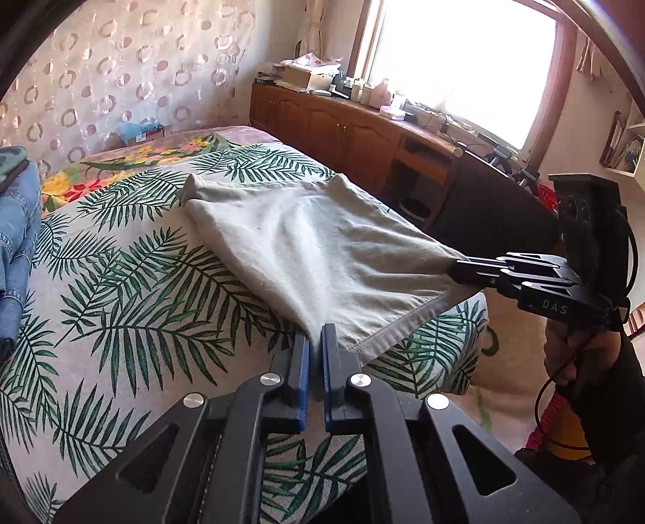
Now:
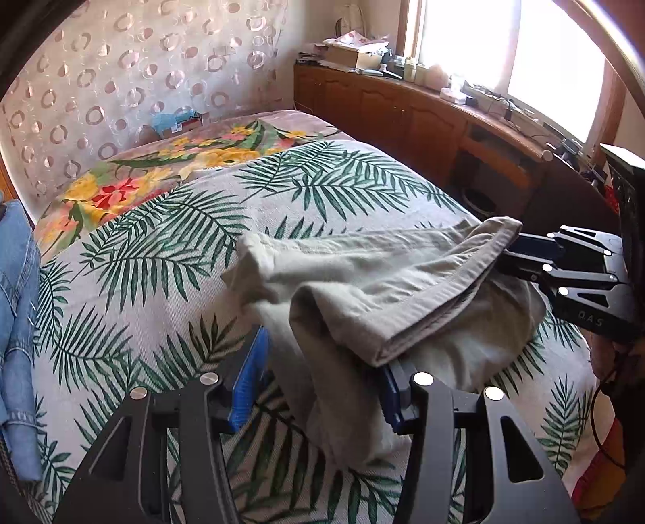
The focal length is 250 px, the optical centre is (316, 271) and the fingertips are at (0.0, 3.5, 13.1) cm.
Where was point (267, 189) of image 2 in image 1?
[210, 170]
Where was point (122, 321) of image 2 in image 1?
[109, 235]
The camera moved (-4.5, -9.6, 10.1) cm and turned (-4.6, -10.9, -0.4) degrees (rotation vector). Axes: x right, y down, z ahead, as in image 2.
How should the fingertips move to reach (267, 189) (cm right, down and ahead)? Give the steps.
In image 1: (210, 170)
Lens distortion: too large to triangulate
Depth ≈ 23.5 cm
Right of the camera ≈ -4.8 cm
Down from the camera ≈ -8.2 cm
Offset = (right, down, depth) - fingertips = (-4.8, -8.2, 23.5) - (0.0, 3.5, 13.1) = (-4.8, -11.7, 10.4) cm
Is that point where the fingertips would close? no
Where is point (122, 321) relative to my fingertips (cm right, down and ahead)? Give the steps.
In image 1: (109, 235)
Lens distortion: too large to triangulate
Depth ≈ 13.7 cm
Right of the camera ≈ -14.0 cm
Down from the camera ≈ 3.6 cm
Offset = (right, down, depth) - fingertips = (-14.0, 3.6, 13.7) - (0.0, 3.5, 13.1) = (-14.0, 0.1, 0.6) cm
Is that point where the fingertips would close? no
